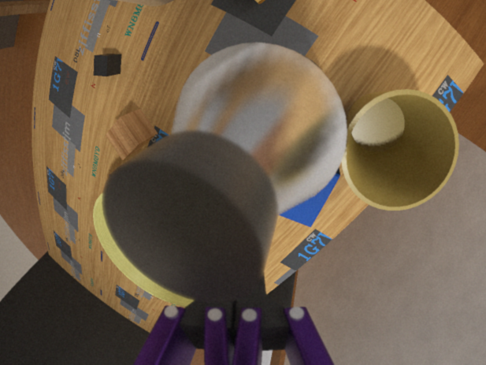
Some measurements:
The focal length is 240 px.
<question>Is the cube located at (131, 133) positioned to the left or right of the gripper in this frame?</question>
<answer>Left, judging by the image.</answer>
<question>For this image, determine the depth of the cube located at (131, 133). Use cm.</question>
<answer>Roughly 21.2 centimeters.</answer>
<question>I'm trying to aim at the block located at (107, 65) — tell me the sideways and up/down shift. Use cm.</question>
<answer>Just 14.4 centimeters to the left and 8.9 centimeters up.</answer>
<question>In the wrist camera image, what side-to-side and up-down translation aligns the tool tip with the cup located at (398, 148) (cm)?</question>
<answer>Shift 13.3 centimeters to the right and 1.3 centimeters up.</answer>
